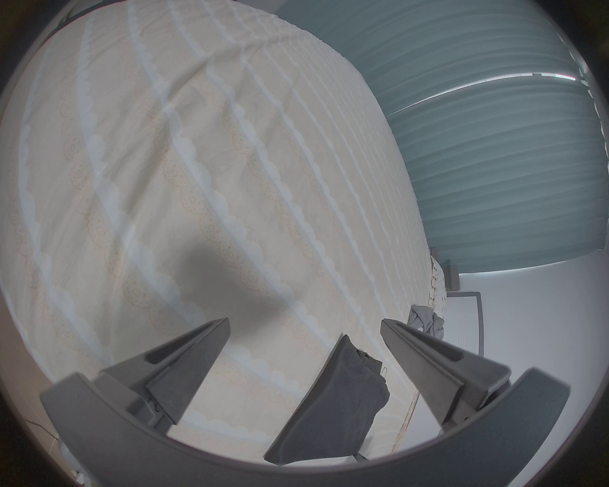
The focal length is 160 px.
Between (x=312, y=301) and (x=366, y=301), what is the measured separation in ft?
0.490

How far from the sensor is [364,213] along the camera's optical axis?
327 mm

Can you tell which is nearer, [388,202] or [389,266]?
[389,266]

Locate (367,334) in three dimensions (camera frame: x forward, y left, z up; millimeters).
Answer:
(288, -125, -180)

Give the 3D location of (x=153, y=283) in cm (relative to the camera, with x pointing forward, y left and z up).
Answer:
(9.1, 10.7, -2.9)

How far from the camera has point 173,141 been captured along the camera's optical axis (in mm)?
104

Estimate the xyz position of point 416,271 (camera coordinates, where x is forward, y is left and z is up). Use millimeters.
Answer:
(688, -540, -131)

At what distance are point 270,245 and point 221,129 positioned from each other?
13.1cm

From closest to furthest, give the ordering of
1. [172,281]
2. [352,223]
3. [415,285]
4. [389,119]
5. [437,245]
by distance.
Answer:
[172,281]
[352,223]
[415,285]
[389,119]
[437,245]

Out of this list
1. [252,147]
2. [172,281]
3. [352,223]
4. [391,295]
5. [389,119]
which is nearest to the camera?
[172,281]

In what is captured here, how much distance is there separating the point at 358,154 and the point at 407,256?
429 millimetres

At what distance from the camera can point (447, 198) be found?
43.91 inches

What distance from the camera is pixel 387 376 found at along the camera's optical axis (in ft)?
1.206

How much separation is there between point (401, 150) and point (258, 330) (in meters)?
1.565

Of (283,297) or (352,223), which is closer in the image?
(283,297)

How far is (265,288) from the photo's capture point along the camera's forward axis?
0.157 meters

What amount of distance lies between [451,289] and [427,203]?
86.5cm

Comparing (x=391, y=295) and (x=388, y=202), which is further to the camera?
(x=388, y=202)

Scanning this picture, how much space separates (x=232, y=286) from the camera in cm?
13.5

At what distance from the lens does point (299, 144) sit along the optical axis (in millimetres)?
214

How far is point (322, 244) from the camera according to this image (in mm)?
224

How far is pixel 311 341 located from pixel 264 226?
0.153 meters

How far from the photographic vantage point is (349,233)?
0.274m
